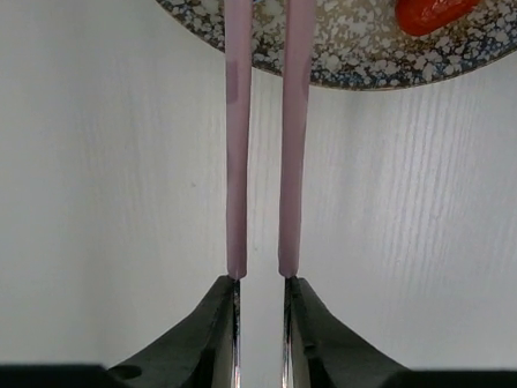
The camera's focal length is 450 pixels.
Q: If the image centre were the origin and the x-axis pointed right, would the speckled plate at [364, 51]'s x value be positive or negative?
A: positive
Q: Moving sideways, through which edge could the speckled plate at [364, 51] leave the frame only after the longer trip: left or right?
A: left
